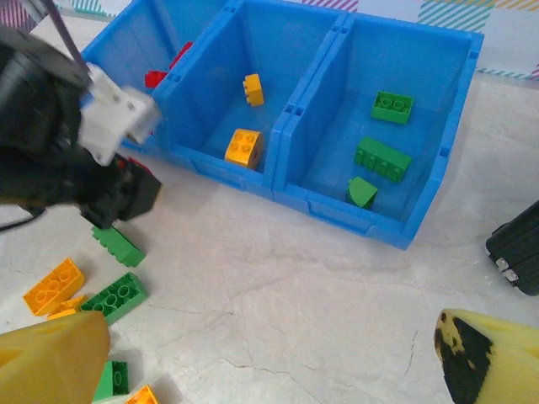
### Quick one: tapping the green brick near (x=111, y=239) to move it farther from the green lego near (x=392, y=107). left or right side, as seen in the image?
right

### If sunlight bounced off a mirror at the green brick near (x=111, y=239) and landed on the green lego near (x=392, y=107), which way in the frame would the reflected light travel, left or right?
right

### Suppose the arm on whichever side of the frame is closer handles the blue bin near (x=422, y=62). Is that the left-side arm?
no

### If one were laid flat on top of the other, which could end up completely hidden from above, the blue bin near (x=422, y=62) or the green lego near (x=392, y=107)?
the green lego

